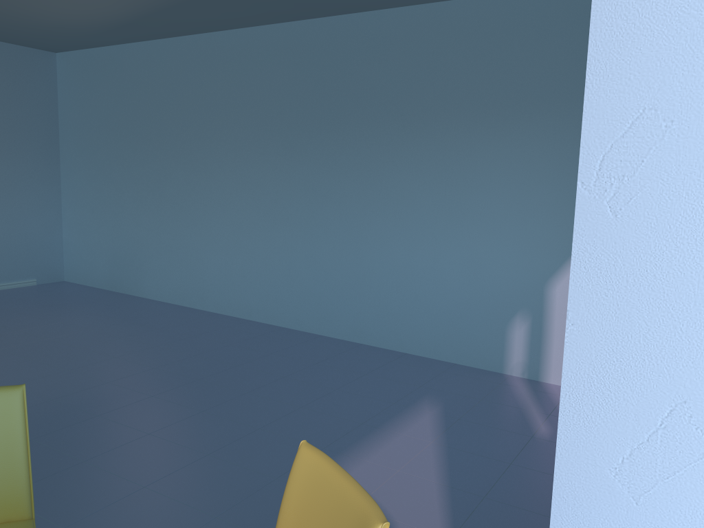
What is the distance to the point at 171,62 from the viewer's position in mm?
5667

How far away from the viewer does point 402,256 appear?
14.4 ft

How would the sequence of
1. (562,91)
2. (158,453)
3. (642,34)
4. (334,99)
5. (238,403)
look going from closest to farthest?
(642,34) → (158,453) → (238,403) → (562,91) → (334,99)

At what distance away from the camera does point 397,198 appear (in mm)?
4415

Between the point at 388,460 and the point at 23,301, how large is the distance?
452 centimetres

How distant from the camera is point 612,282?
63 cm

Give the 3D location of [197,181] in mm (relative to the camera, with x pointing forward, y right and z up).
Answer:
(5526, -1399, 751)

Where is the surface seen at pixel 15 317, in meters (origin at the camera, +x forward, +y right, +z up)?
(5.15, -2.84, -0.46)

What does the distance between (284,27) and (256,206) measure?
148cm

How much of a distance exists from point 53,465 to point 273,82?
136 inches

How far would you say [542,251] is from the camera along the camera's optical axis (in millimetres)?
3877

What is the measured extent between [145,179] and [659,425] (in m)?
5.90

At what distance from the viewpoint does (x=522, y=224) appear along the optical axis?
3.95 meters

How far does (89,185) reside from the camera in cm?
649

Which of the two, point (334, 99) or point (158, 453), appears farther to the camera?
point (334, 99)

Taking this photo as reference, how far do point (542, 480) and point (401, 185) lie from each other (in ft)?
7.82

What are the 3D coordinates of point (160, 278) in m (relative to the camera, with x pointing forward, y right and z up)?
(5.96, -1.87, -0.14)

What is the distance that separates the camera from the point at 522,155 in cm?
396

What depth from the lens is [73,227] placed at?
22.1 ft

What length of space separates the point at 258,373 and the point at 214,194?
2.12 meters

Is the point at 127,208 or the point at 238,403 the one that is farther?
the point at 127,208

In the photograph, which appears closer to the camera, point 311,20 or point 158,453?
point 158,453

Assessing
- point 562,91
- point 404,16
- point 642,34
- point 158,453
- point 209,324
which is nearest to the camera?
point 642,34
